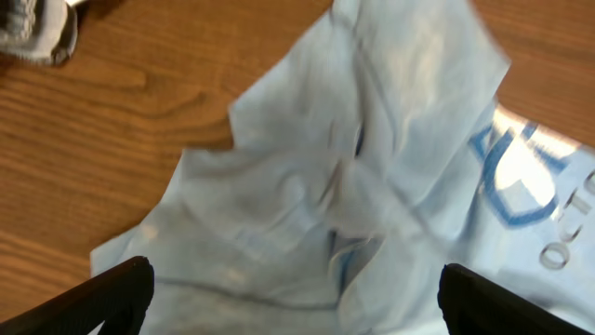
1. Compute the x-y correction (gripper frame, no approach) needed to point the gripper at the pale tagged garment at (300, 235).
It's 2 mm to the right and 47 mm down in the gripper's frame.
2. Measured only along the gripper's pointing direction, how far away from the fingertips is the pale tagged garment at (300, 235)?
79 mm ahead.
